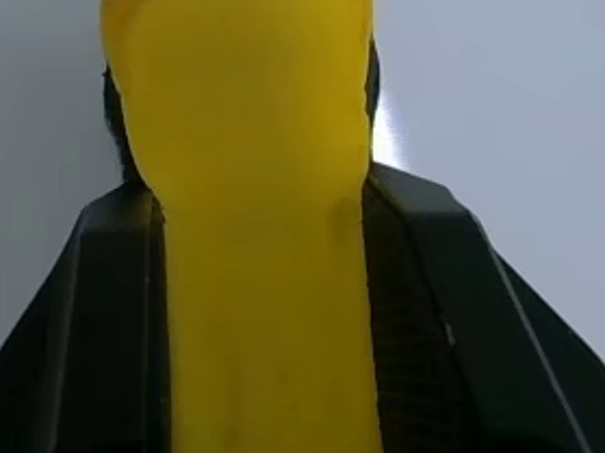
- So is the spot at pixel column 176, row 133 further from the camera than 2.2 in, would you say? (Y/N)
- Y.
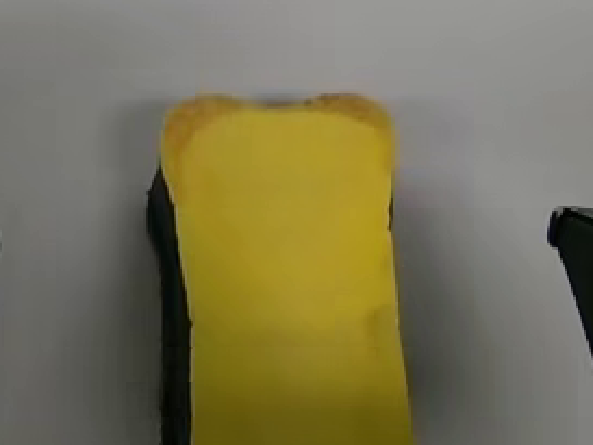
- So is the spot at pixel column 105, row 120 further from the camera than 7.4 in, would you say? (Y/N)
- N.
